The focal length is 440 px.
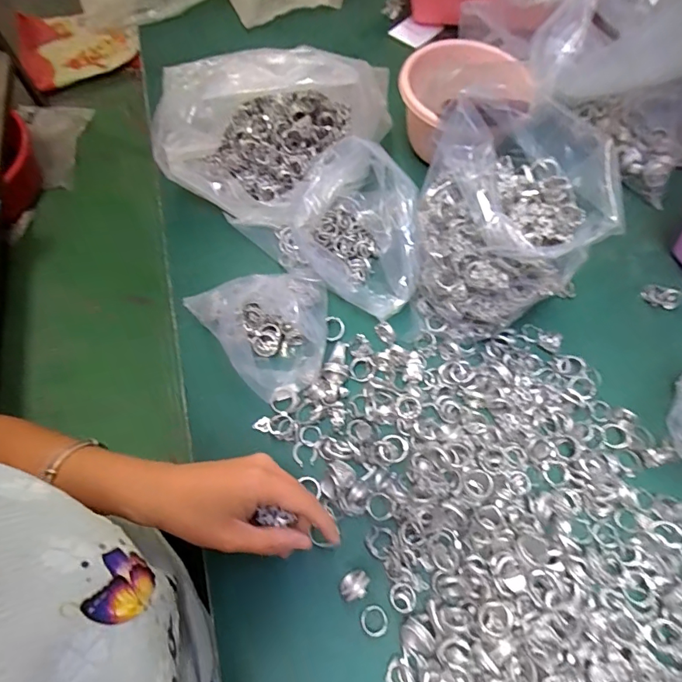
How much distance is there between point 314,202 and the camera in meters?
0.387

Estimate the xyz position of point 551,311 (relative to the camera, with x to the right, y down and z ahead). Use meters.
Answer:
(0.225, -0.031, 0.470)

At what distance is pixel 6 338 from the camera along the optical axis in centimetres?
123.7

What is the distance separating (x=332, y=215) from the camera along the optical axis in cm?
46.0

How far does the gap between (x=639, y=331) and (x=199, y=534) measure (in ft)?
1.541

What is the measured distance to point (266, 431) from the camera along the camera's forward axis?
401 millimetres

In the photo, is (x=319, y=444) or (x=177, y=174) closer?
(x=319, y=444)

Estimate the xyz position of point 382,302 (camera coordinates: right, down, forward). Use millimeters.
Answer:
(42, -38, 439)

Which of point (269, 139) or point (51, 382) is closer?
point (269, 139)

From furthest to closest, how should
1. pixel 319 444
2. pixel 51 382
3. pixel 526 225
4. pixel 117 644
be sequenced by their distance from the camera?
pixel 51 382
pixel 319 444
pixel 526 225
pixel 117 644

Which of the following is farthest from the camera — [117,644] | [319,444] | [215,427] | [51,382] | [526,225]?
[51,382]

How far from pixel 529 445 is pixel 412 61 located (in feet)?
1.378

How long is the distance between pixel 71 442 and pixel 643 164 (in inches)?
26.18

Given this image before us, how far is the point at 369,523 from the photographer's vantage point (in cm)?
37.0

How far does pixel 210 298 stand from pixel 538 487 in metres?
0.350

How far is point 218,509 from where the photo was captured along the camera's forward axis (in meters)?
0.292

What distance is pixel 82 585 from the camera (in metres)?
0.213

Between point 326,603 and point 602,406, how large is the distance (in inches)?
12.16

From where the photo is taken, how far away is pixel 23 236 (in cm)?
126.1

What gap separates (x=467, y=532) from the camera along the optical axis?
36.6 cm

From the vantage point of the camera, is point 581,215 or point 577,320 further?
point 577,320

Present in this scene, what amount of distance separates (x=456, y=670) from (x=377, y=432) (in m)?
0.180

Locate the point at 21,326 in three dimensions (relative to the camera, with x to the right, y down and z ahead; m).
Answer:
(-0.894, -0.040, 1.232)
